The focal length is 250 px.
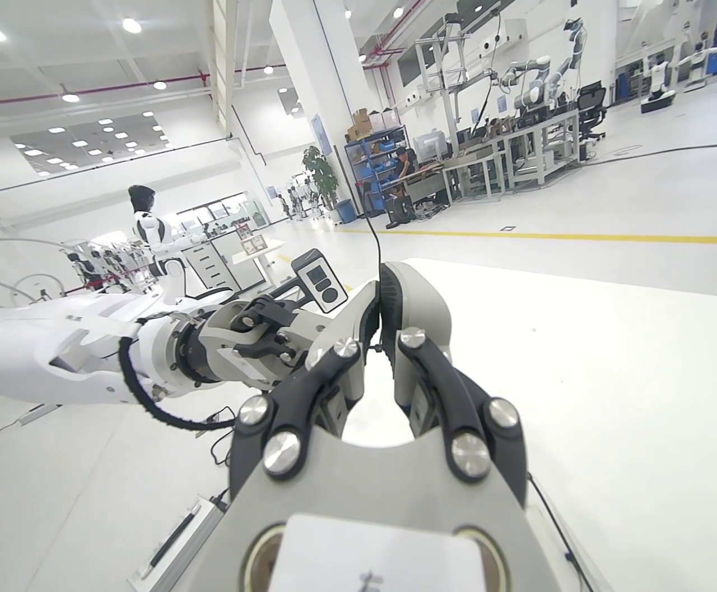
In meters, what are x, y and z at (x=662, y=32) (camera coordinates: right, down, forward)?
(4.869, -4.208, 4.215)

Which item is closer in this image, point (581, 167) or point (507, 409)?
point (507, 409)

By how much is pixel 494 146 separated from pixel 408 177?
1.321 metres

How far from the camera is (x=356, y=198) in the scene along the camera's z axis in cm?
510.9

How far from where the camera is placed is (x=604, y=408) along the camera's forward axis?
281 millimetres

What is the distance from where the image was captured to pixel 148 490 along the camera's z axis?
121.5cm

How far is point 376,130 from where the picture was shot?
15.225ft

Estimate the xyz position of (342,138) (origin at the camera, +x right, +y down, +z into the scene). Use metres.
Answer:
(-0.723, -2.670, 4.788)

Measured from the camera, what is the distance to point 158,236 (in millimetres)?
2312

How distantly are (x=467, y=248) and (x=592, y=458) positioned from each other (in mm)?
2413

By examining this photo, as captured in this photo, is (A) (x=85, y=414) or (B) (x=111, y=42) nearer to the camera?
(A) (x=85, y=414)

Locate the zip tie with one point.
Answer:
(380, 251)

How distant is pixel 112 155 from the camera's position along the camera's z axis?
555.3 cm

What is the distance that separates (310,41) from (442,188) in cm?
336.1

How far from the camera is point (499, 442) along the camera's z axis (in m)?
0.063

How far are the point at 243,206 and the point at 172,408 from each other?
5.744 metres

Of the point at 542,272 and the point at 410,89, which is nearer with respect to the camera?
the point at 542,272

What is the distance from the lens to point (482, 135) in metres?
4.032
